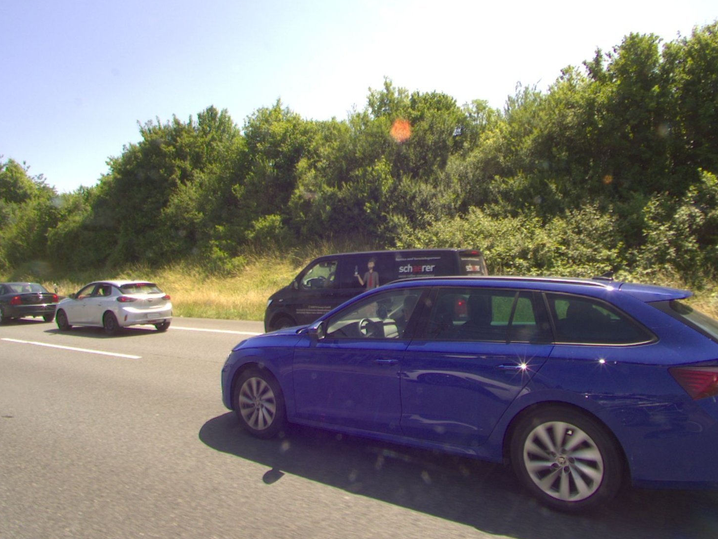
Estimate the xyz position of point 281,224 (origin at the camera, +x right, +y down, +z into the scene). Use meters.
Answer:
(-4.51, -2.55, 28.17)

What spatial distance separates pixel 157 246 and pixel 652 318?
31.8m

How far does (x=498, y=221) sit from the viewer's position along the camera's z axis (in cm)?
2230

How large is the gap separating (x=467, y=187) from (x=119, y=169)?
26841mm

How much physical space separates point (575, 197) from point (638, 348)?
18040 mm

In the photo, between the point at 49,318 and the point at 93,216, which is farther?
the point at 93,216

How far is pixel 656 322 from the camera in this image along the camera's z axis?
115 inches

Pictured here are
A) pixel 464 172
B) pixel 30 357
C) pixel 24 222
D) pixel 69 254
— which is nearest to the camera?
pixel 30 357

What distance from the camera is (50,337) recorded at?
12.5 meters

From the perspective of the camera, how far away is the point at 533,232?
1883cm

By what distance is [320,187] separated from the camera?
27.9 metres

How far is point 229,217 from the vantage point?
103 feet

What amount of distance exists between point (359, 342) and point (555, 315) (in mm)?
1490

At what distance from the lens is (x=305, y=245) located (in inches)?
1051

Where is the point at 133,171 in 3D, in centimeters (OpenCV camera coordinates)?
(-1658, -689, 3540)

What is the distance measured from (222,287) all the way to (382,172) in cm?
968

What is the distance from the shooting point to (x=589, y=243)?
16.5 metres

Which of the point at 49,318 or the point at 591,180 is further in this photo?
the point at 591,180

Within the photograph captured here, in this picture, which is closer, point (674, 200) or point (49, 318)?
point (49, 318)

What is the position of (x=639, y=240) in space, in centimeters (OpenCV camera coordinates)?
(966, -95, 1668)

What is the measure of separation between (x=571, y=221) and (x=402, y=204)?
8.15 metres

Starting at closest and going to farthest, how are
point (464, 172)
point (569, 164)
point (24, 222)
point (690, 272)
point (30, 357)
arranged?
point (30, 357)
point (690, 272)
point (569, 164)
point (464, 172)
point (24, 222)

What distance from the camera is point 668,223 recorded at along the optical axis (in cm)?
1599
